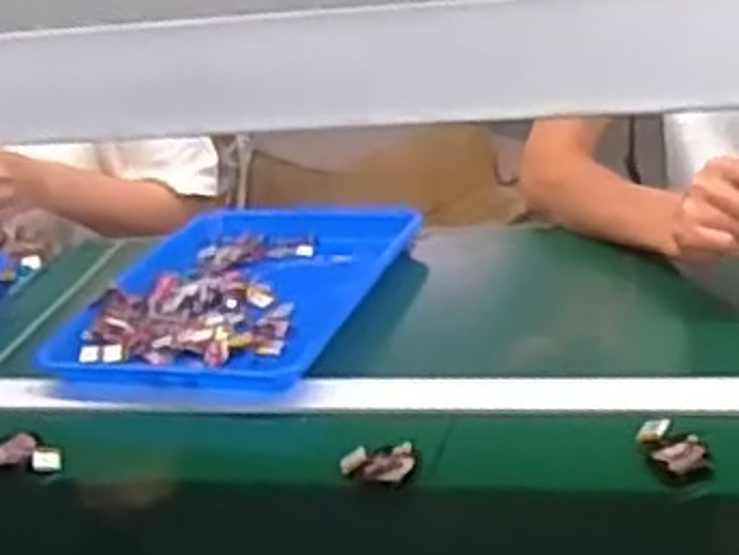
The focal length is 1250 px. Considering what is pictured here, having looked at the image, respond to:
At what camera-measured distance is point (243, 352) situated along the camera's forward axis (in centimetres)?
100.4

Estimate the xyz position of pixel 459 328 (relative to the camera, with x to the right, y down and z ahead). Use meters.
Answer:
(0.075, 0.043, 1.034)

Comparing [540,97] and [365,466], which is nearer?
[540,97]

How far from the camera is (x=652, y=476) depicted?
0.803 m

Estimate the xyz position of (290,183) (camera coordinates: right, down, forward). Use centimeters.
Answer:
(-16.4, -19.6, 265.9)

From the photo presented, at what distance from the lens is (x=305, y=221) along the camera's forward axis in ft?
3.993

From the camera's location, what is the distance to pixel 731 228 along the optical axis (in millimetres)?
923

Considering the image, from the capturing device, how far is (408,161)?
104.71 inches

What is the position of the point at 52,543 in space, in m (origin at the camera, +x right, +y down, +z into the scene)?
(-0.392, 0.330, 1.557)

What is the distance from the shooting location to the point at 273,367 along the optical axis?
0.974 meters

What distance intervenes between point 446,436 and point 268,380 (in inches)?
6.19

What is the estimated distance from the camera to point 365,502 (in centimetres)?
83.7

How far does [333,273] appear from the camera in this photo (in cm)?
110.8

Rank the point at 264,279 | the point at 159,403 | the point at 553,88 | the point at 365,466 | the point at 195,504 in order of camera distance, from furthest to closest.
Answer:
the point at 195,504, the point at 264,279, the point at 159,403, the point at 365,466, the point at 553,88

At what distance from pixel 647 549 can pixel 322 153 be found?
5.052 feet

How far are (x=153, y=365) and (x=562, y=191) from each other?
40.7cm

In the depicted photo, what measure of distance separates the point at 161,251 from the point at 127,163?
204mm

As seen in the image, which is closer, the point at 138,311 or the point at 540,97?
the point at 540,97

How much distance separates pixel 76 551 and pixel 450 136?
1.410 meters

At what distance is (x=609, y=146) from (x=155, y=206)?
0.479 meters

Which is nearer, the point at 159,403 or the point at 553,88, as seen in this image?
the point at 553,88

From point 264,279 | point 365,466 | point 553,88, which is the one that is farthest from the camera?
point 264,279

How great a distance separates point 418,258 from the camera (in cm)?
115.2
